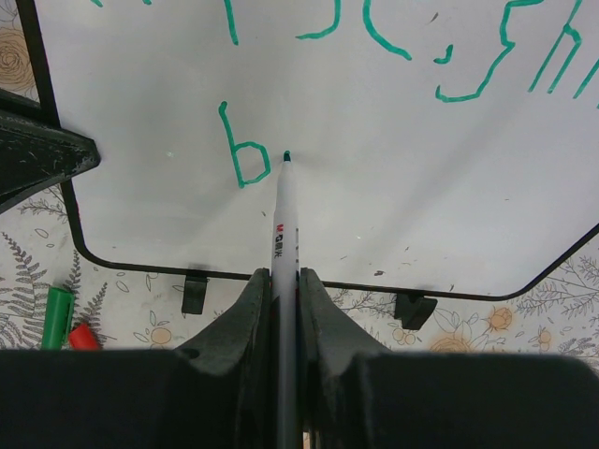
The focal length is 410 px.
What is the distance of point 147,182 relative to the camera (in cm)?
19.1

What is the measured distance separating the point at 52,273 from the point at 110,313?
0.044 metres

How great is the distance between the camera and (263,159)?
187mm

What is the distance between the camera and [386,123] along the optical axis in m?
0.178

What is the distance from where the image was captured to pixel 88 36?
0.139 metres

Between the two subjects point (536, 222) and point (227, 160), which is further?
point (536, 222)

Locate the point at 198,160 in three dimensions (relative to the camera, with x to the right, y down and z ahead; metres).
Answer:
(-0.046, -0.029, 0.184)

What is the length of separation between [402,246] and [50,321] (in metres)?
0.219

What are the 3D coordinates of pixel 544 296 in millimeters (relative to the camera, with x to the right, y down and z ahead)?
(198, 58, 331)

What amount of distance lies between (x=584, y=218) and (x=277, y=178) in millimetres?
180

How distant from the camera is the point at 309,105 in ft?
0.552

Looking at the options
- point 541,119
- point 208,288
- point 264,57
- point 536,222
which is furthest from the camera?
point 208,288

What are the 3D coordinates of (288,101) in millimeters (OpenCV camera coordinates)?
(-5, -50, 166)

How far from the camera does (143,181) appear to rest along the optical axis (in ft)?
0.626

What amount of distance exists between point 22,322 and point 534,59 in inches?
12.05

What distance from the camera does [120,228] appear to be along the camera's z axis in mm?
212

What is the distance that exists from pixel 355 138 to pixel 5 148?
0.140m

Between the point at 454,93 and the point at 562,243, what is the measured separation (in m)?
0.145

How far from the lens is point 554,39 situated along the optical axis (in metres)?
0.155

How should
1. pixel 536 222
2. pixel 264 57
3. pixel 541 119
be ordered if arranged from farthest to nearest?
pixel 536 222 > pixel 541 119 > pixel 264 57

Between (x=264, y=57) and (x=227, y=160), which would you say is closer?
(x=264, y=57)

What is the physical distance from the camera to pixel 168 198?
20.0 centimetres

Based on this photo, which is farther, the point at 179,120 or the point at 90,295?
the point at 90,295
